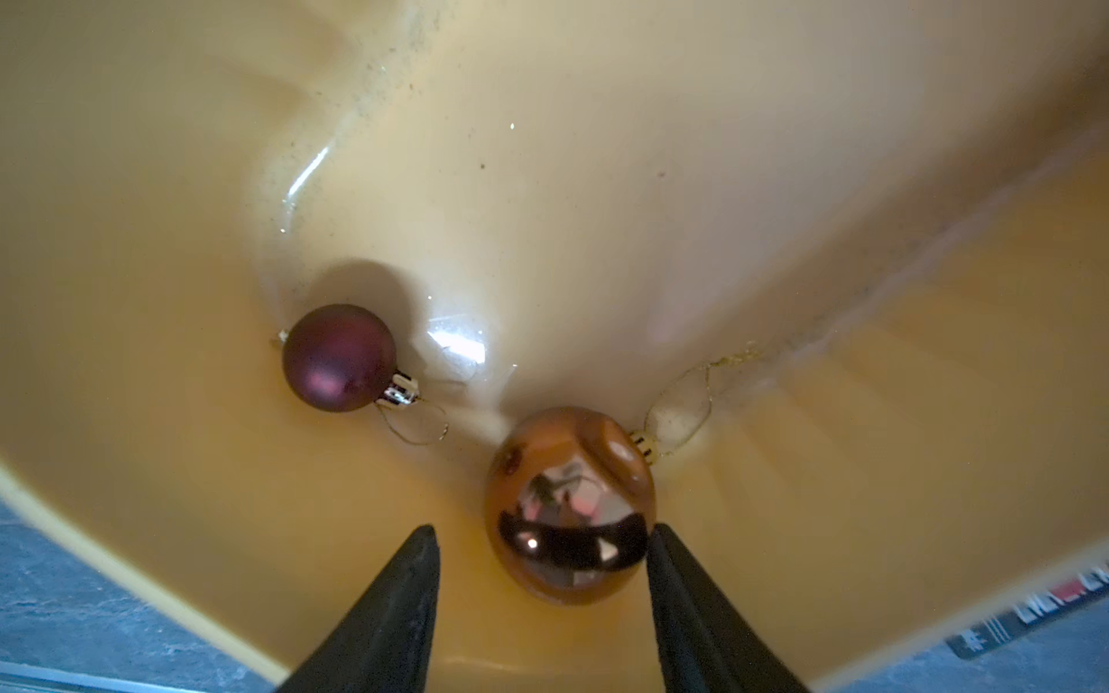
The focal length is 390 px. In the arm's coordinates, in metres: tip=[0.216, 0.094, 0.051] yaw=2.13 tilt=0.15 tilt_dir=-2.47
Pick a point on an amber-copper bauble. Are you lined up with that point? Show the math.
Amber-copper bauble: pixel (572, 484)
Spot straight below the gripper: (548, 557)
Gap right in the picture ≈ 0.005 m
Gap up in the picture ≈ 0.018 m
Picture right, in the arm's axes = (cos(yaw), sin(yaw)) = (cos(2.13), sin(2.13)) = (-0.531, 0.848)
Picture up, in the arm's axes = (-sin(yaw), cos(yaw)) = (-0.848, -0.531)
Move = gap right × picture right + gap up × picture up = 0.005 × (-0.531, 0.848) + 0.018 × (-0.848, -0.531) = (-0.018, -0.005) m
New position = tip + move = (0.216, 0.094) + (-0.018, -0.005) = (0.198, 0.089) m
Length of the move = √((-0.018)² + (-0.005)²) = 0.019 m
Lined up (within 0.02 m)? 0.019 < 0.02, so yes
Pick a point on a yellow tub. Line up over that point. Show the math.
Yellow tub: pixel (621, 191)
Spot straight below the gripper: (548, 557)
Gap right in the picture ≈ 0.018 m
Gap up in the picture ≈ 0.080 m
Picture right, in the arm's axes = (cos(yaw), sin(yaw)) = (cos(2.13), sin(2.13)) = (-0.531, 0.848)
Picture up, in the arm's axes = (-sin(yaw), cos(yaw)) = (-0.848, -0.531)
Move = gap right × picture right + gap up × picture up = 0.018 × (-0.531, 0.848) + 0.080 × (-0.848, -0.531) = (-0.077, -0.027) m
New position = tip + move = (0.216, 0.094) + (-0.077, -0.027) = (0.139, 0.067) m
Length of the move = √((-0.077)² + (-0.027)²) = 0.082 m
Lined up before moving (within 0.02 m)? 0.082 ≥ 0.02, so no
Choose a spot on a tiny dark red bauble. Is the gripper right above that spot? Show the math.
Tiny dark red bauble: pixel (341, 347)
Spot straight below the gripper: (548, 557)
Gap right in the picture ≈ -0.060 m
Gap up in the picture ≈ 0.040 m
Picture right, in the arm's axes = (cos(yaw), sin(yaw)) = (cos(2.13), sin(2.13)) = (-0.531, 0.848)
Picture up, in the arm's axes = (-sin(yaw), cos(yaw)) = (-0.848, -0.531)
Move = gap right × picture right + gap up × picture up = -0.060 × (-0.531, 0.848) + 0.040 × (-0.848, -0.531) = (-0.002, -0.072) m
New position = tip + move = (0.216, 0.094) + (-0.002, -0.072) = (0.214, 0.022) m
Length of the move = √((-0.002)² + (-0.072)²) = 0.072 m
Lined up (within 0.02 m)? 0.072 ≥ 0.02, so no
